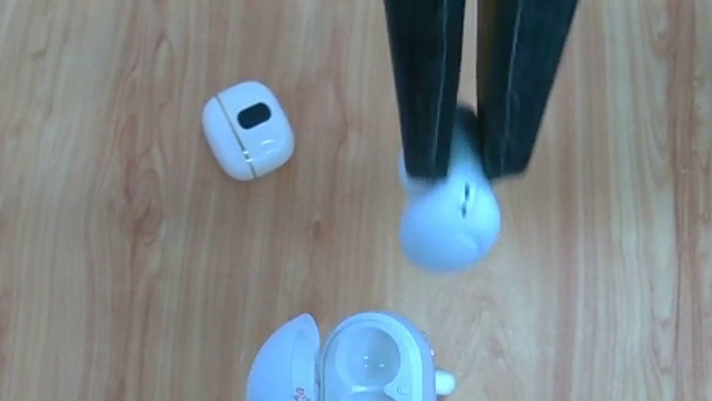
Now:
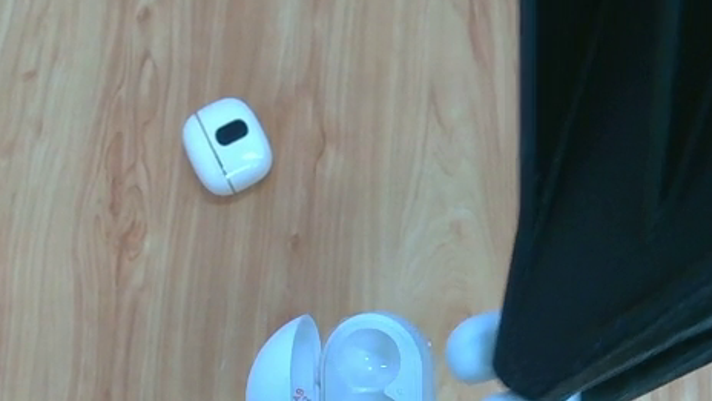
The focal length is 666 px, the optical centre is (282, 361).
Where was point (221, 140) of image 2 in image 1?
[244, 123]
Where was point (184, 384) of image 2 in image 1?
[202, 374]
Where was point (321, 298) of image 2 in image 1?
[344, 287]
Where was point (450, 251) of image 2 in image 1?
hidden
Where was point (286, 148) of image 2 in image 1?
[307, 133]
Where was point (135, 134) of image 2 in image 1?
[150, 117]
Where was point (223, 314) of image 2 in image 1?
[242, 301]
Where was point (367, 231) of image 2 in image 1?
[390, 219]
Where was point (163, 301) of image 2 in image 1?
[180, 288]
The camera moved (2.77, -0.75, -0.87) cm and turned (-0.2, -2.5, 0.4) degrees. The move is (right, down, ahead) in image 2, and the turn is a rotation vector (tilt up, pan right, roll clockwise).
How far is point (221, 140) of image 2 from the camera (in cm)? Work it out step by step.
Match in image 1: (244, 123)
Lens distortion: small
Without the rotation = (244, 123) rotated by (0.2, 2.5, -0.4) degrees = (271, 121)
Shift in x = 271 - 221 = 50 px
Pixels from centre = 271 - 282 = -11 px
Depth = (focal length * move right - pixels from centre * move ahead) / shift = (666 * 2.77 - (-11) * (-0.87)) / 50 = (1844.82 - 9.57) / 50 = 1835.25 / 50 = 36.7 cm
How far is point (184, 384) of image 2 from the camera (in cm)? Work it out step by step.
Match in image 1: (202, 374)
Lens distortion: small
Without the rotation = (202, 374) rotated by (0.2, 2.5, -0.4) degrees = (231, 372)
Shift in x = 231 - 184 = 47 px
Pixels from centre = 231 - 282 = -51 px
Depth = (focal length * move right - pixels from centre * move ahead) / shift = (666 * 2.77 - (-51) * (-0.87)) / 47 = (1844.82 - 44.37) / 47 = 1800.45 / 47 = 38.3 cm
